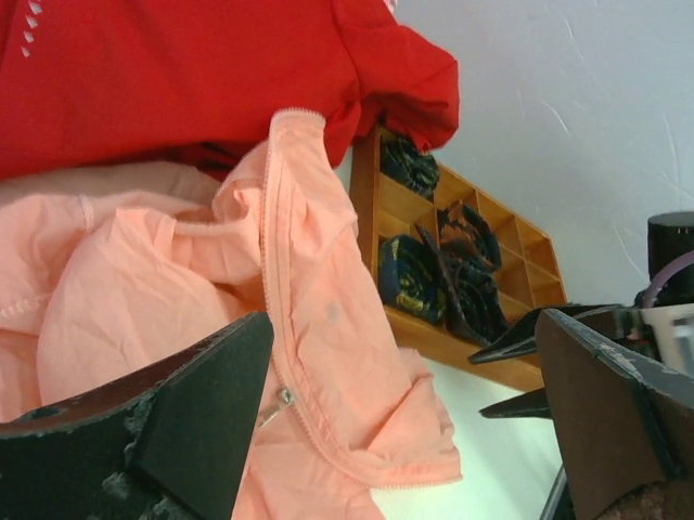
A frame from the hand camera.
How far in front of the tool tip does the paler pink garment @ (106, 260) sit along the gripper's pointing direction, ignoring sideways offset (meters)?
about 0.065 meters
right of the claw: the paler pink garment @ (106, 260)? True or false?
false
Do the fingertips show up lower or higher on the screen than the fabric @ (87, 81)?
lower
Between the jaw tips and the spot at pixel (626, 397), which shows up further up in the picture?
the jaw tips
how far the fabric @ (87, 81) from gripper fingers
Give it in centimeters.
about 25.4 centimeters
